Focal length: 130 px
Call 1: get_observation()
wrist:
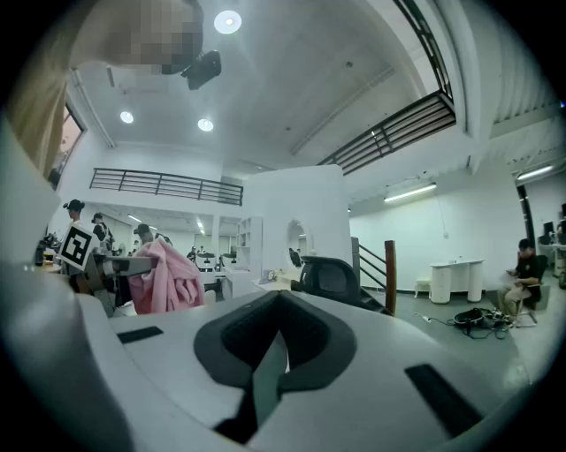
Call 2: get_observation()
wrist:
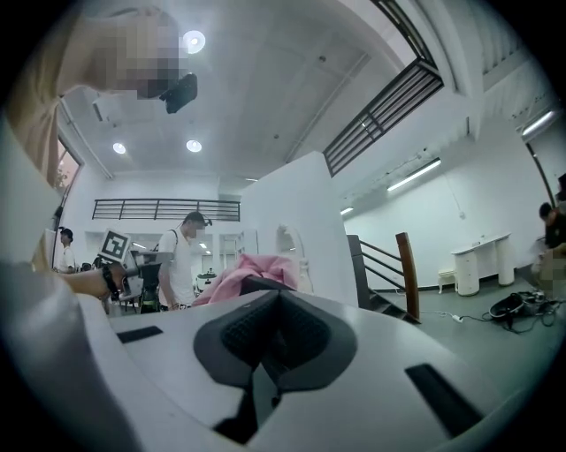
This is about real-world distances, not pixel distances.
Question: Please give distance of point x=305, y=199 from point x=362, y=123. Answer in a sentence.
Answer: I'd say 2.50 m.

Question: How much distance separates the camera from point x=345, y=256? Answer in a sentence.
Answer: The depth is 0.85 m.

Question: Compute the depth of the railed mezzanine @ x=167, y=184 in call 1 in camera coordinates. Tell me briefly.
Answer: Roughly 4.13 m.

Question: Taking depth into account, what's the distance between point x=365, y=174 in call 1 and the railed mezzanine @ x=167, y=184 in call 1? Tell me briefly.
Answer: About 6.49 m.

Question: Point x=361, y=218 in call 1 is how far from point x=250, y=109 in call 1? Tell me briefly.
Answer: Roughly 5.73 m in a straight line.

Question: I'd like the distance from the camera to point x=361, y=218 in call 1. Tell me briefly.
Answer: Looks like 3.83 m.

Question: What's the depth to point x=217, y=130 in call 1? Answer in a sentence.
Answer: Its depth is about 4.87 m.

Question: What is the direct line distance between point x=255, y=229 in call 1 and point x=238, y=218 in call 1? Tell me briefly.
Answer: Straight line: 2.45 m.

